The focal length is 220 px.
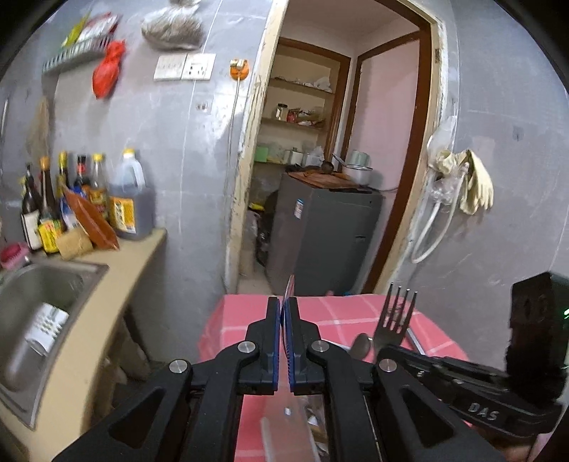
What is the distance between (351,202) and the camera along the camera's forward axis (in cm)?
113.3

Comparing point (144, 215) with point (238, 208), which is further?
point (238, 208)

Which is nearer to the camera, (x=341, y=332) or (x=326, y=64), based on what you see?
(x=341, y=332)

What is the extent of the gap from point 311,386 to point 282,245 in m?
1.334

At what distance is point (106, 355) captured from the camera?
0.227 m

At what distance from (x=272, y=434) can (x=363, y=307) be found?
1.045 ft

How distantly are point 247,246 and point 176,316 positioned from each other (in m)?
0.944

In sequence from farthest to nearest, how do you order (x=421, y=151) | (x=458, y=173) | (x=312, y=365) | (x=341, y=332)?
(x=421, y=151), (x=458, y=173), (x=341, y=332), (x=312, y=365)

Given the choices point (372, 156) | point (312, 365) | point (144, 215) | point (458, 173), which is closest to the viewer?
point (312, 365)

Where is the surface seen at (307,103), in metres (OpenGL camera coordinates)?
(0.244, 1.334, -1.695)

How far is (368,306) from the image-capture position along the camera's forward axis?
435 mm

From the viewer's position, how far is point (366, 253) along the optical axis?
1.333 metres

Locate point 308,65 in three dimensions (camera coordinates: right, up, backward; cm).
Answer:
(25.8, 168.4, -149.7)

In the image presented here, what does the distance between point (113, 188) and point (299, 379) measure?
642 mm

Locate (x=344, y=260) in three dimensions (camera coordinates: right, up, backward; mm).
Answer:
(387, -77, -1302)

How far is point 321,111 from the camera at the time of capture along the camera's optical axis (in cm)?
174.4

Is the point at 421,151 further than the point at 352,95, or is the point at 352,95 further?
the point at 352,95

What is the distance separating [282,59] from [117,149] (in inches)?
69.84

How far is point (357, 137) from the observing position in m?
1.498

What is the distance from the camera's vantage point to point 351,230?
1216 mm

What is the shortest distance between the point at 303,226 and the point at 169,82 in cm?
90.6

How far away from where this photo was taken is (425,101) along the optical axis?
2.081 ft

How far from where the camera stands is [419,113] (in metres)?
0.684
